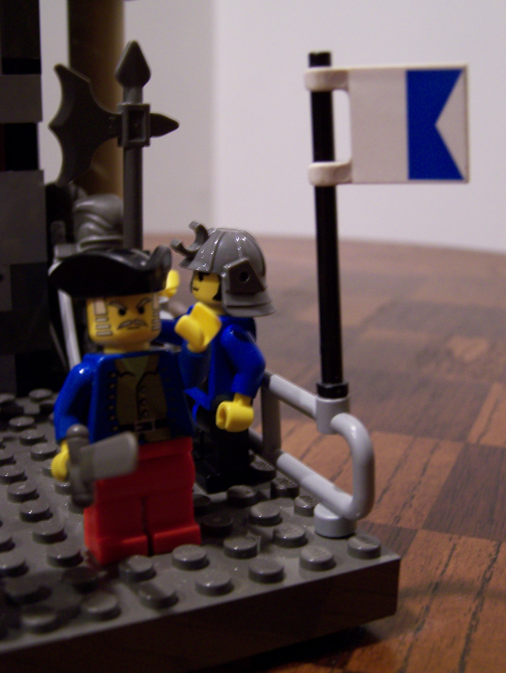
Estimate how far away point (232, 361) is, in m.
0.155
